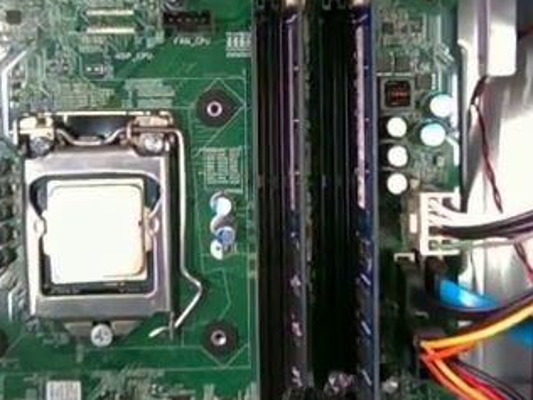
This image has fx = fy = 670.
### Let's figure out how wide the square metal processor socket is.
3.1 centimetres or so.

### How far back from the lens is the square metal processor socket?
Looks like 21.1 centimetres.

